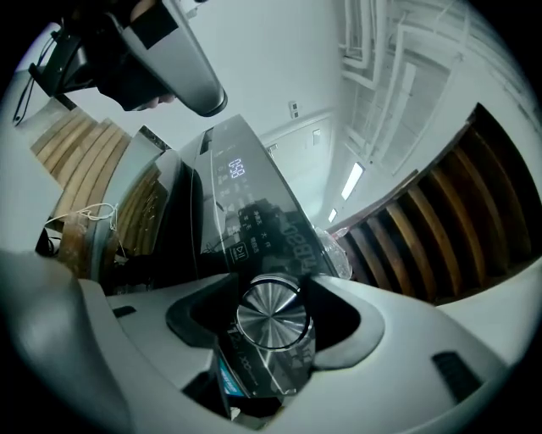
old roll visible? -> No.
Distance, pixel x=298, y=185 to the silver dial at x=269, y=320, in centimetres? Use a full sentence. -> The vector from pixel x=298, y=185 to the silver dial at x=269, y=320 has a length of 271 cm.
